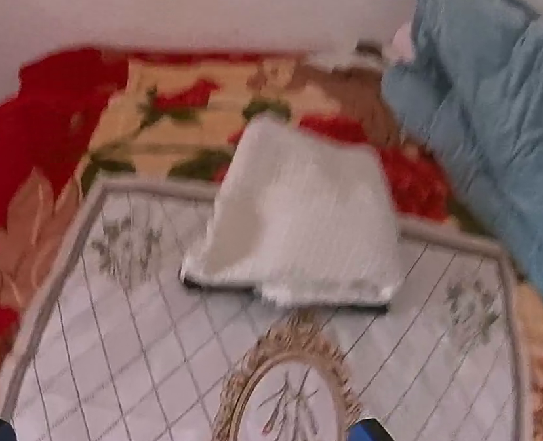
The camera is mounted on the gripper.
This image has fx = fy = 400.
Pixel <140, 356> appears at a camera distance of 0.569 meters.
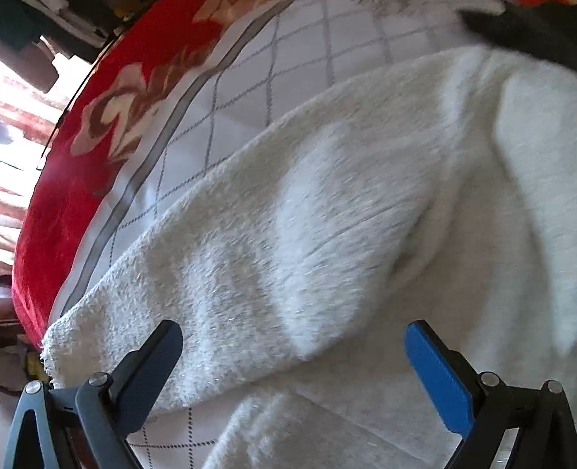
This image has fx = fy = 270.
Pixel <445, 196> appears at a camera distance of 0.159 meters.
